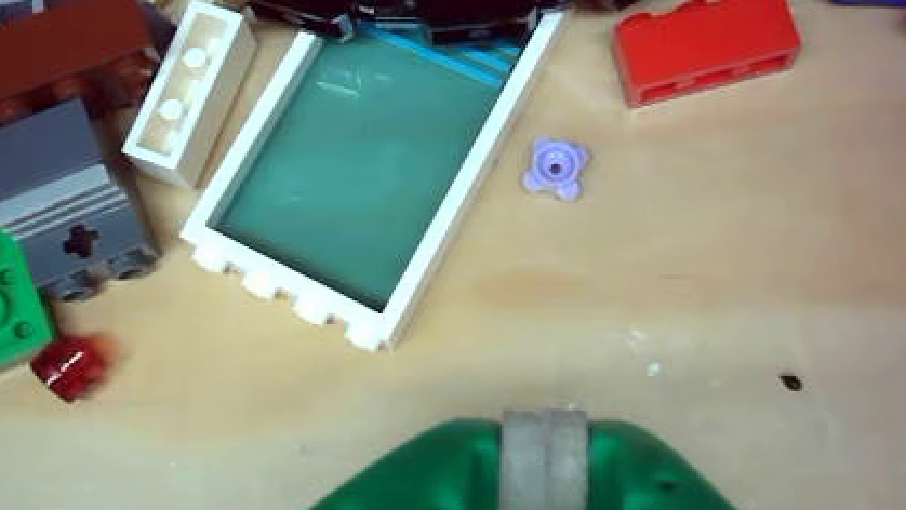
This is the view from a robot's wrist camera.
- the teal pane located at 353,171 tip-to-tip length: 5.7 cm.
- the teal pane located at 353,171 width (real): 4.0 cm.
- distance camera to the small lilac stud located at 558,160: 16.2 cm.
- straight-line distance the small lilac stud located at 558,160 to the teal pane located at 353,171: 4.5 cm.
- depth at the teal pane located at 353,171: 16.4 cm.
